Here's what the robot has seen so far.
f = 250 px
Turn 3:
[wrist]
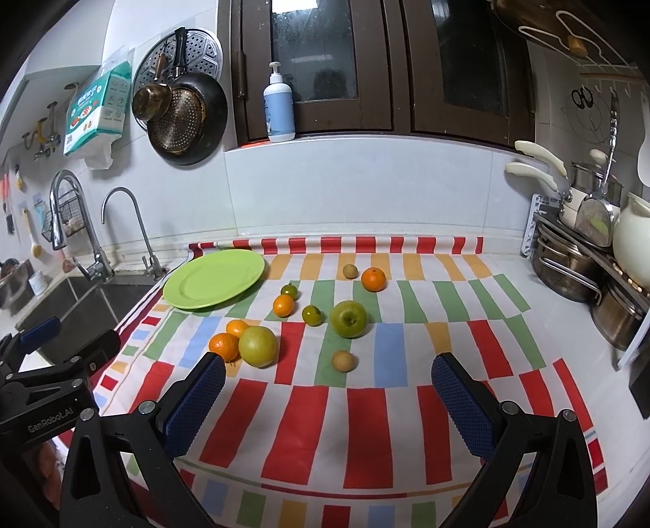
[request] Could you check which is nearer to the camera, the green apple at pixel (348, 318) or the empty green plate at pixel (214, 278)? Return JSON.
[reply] {"result": "green apple"}
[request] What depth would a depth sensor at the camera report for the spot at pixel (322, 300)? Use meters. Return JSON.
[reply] {"result_m": 0.406}
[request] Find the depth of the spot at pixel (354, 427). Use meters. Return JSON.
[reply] {"result_m": 0.220}
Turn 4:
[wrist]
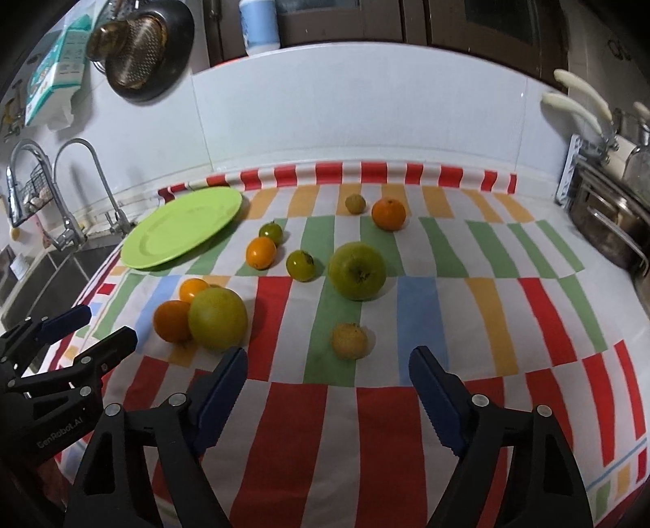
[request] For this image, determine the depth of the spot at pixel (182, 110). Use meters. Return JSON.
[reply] {"result_m": 0.325}
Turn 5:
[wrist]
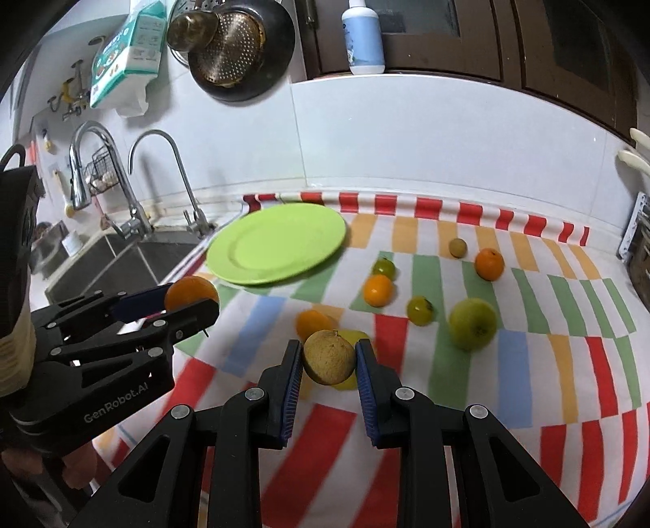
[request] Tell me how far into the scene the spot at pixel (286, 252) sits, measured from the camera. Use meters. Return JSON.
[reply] {"result_m": 0.363}
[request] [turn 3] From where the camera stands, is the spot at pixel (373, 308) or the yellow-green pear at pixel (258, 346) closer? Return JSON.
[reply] {"result": "yellow-green pear at pixel (258, 346)"}
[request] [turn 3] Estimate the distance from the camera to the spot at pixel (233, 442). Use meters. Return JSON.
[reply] {"result_m": 0.204}
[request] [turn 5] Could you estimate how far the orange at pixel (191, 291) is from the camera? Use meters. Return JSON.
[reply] {"result_m": 0.145}
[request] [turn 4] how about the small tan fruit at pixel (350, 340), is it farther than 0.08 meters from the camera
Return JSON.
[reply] {"result": true}
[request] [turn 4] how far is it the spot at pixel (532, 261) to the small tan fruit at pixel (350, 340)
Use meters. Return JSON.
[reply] {"result_m": 0.257}
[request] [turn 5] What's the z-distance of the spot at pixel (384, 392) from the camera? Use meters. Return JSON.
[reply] {"result_m": 0.076}
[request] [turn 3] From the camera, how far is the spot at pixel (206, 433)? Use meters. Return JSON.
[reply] {"result_m": 0.209}
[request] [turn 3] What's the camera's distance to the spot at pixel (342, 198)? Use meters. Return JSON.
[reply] {"result_m": 0.510}
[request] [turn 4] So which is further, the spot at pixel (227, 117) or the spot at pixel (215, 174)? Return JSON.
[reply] {"result": "spot at pixel (215, 174)"}
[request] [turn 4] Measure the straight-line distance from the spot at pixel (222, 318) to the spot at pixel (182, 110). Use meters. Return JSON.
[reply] {"result_m": 0.423}
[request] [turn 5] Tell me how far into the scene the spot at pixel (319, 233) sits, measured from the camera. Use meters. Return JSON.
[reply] {"result_m": 0.383}
